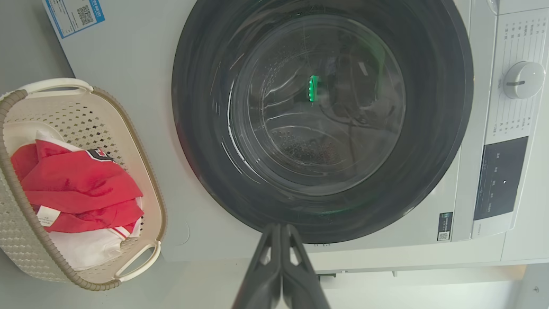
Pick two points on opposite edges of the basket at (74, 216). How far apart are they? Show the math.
Physical size: about 26.4 cm
Endpoints: (16, 90), (108, 289)
Apparent size = sqrt((108 - 16)^2 + (289 - 90)^2) = 219 px
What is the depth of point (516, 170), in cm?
38.6
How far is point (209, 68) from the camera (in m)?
0.398
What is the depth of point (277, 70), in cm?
43.2
